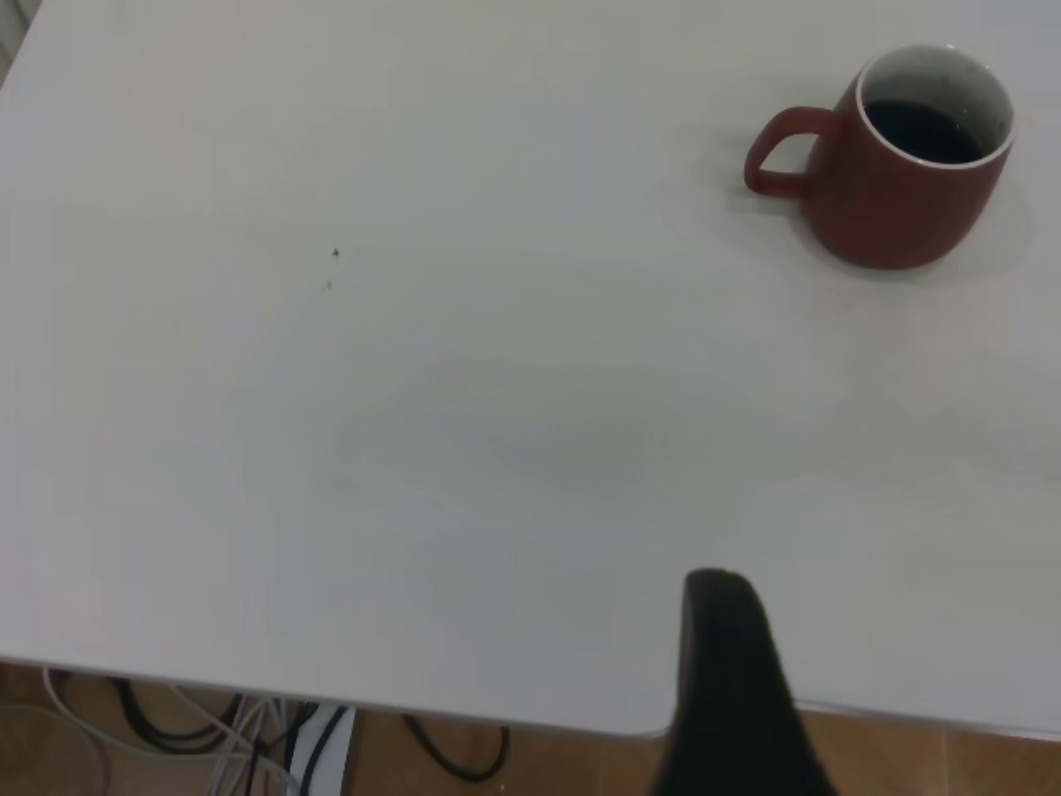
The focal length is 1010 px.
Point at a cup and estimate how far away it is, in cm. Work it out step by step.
Position in the image: (904, 158)
Endpoints: (838, 105), (979, 215)
Size in the image = sqrt((979 - 838)**2 + (215 - 105)**2) = 179 px
Physical size ~ 9.0 cm
Depth = focal length * physical size / size in the image = 1010 * 9.0 / 179 = 50.8 cm
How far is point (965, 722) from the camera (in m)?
0.457
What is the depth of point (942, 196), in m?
0.491
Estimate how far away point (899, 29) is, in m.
0.631
